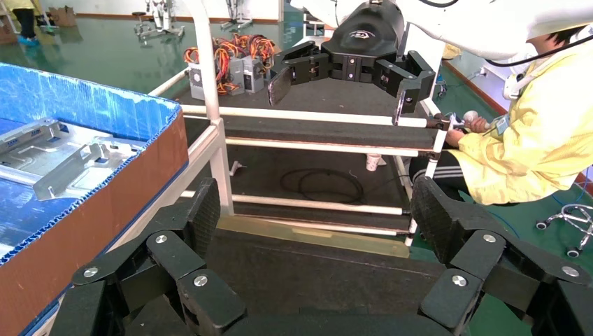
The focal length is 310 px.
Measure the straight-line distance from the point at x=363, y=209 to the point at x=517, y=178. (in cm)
59.3 cm

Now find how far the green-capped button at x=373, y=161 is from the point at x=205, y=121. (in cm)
There isn't a green-capped button in this view.

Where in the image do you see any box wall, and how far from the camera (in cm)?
x=91, y=211, 25.6 cm

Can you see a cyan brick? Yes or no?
no

